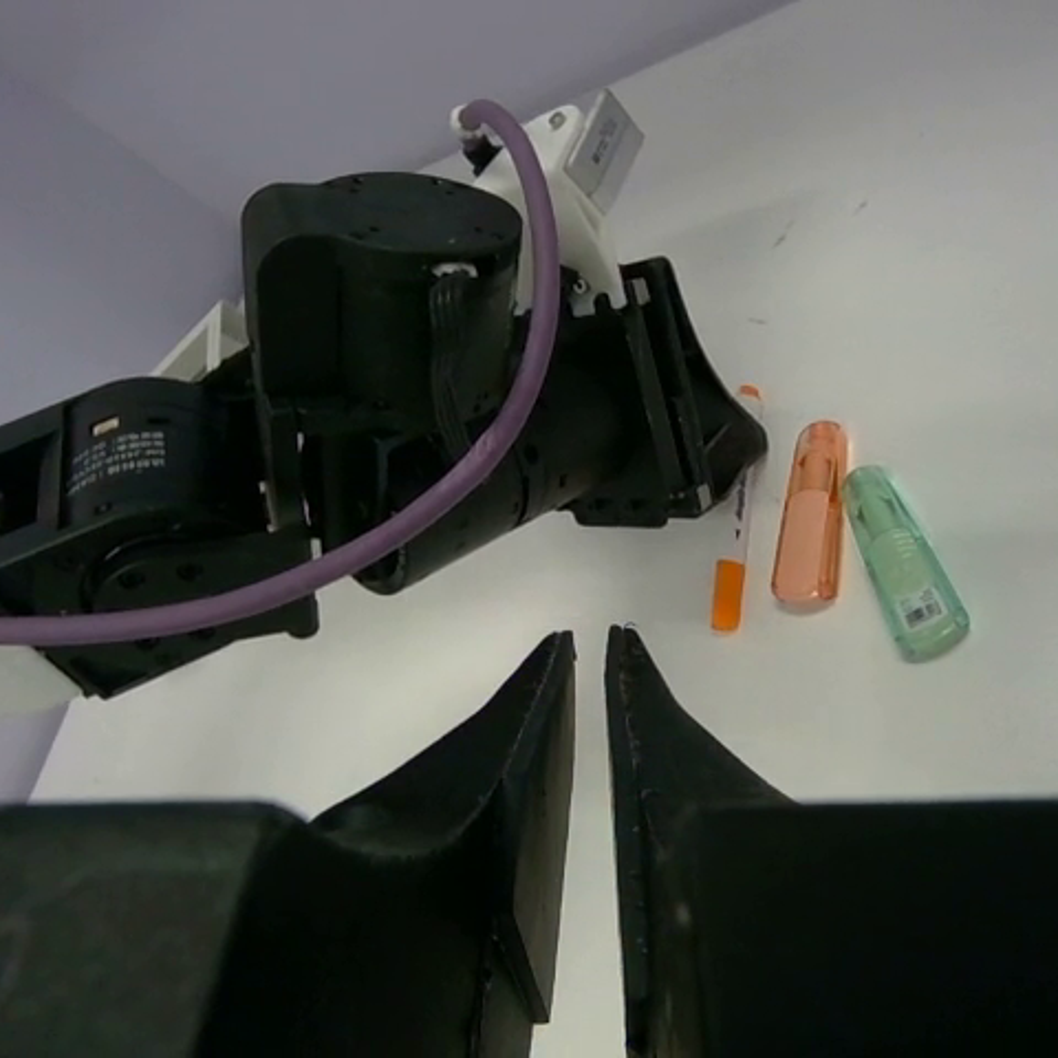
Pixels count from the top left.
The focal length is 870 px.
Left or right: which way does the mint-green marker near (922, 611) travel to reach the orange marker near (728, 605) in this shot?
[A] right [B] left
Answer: B
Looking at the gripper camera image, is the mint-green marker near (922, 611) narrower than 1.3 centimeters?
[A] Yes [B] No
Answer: B
